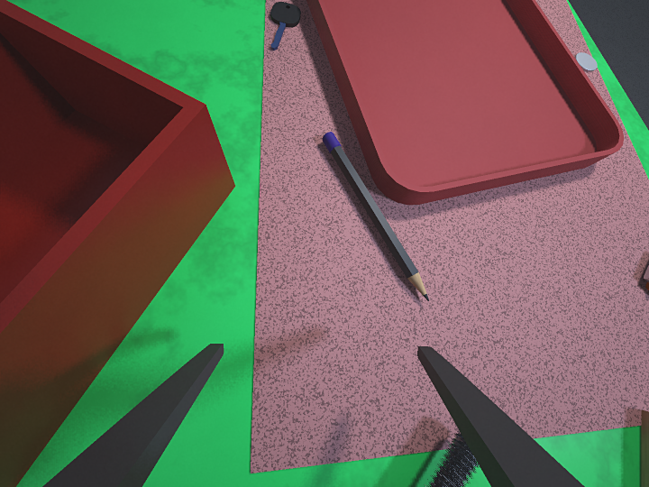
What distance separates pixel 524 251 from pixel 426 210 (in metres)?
0.080

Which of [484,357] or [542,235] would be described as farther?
[542,235]

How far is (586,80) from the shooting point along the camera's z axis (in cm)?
23.7

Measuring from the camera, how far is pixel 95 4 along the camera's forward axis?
0.212m

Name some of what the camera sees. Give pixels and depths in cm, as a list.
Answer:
- tray (461, 94): 23.4 cm
- coin (586, 61): 27.5 cm
- key (284, 19): 23.1 cm
- pencil (374, 213): 17.9 cm

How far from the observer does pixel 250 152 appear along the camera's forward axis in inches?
7.54

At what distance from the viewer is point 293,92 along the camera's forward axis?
8.37 inches

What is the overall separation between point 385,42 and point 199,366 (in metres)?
0.289

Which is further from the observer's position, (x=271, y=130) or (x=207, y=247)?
(x=271, y=130)

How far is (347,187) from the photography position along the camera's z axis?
0.193 meters

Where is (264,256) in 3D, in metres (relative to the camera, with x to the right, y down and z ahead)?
(-0.039, 0.008, 0.170)

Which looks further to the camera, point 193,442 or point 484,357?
point 484,357

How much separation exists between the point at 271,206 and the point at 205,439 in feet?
0.453

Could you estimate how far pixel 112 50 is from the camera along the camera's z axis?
201mm

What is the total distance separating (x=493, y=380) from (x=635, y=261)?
16.3 cm

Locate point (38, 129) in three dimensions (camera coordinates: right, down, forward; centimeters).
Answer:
(-18.1, -7.2, 16.6)

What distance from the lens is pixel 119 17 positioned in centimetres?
21.2

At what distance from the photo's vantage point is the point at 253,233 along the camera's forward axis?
17.4 cm
